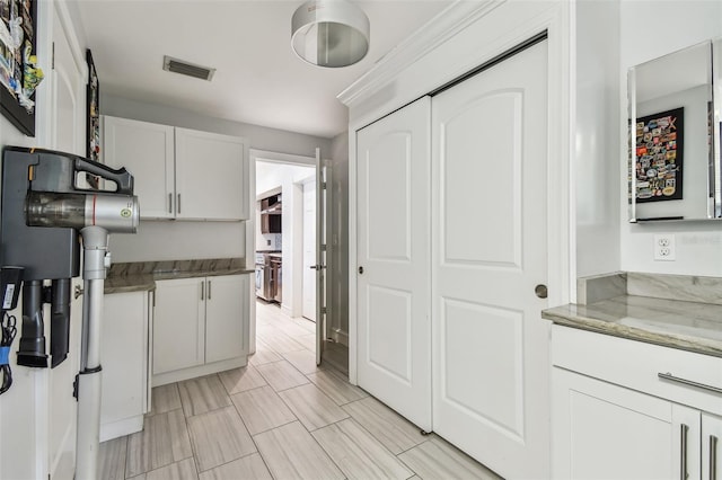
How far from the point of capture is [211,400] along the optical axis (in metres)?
2.48

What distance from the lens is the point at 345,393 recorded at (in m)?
2.56

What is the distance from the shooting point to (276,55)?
7.58 ft

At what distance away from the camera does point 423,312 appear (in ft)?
6.72

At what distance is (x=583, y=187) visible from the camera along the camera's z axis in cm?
137

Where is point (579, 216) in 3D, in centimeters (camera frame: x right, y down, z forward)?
(90, -10, 134)

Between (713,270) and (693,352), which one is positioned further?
(713,270)

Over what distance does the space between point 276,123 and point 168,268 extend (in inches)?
75.1

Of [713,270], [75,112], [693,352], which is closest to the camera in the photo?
[693,352]

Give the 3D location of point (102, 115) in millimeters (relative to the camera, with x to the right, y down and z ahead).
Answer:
(-2119, -1020, 2672)

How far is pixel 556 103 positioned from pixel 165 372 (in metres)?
3.29

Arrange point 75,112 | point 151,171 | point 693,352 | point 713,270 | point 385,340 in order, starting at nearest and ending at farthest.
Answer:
point 693,352
point 713,270
point 75,112
point 385,340
point 151,171

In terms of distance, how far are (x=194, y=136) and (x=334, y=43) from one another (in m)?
1.85

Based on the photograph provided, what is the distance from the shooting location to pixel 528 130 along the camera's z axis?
1.50 metres

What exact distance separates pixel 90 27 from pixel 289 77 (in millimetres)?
1247

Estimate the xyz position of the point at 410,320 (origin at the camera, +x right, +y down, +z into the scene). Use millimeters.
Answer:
(326, 536, 2170)

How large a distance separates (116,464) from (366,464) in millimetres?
1346

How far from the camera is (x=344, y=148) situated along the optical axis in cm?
405

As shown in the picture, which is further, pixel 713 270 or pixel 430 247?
pixel 430 247

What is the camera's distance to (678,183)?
142cm

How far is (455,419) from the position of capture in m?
1.85

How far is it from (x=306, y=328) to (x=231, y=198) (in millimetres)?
2089

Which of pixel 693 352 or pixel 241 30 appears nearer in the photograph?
pixel 693 352
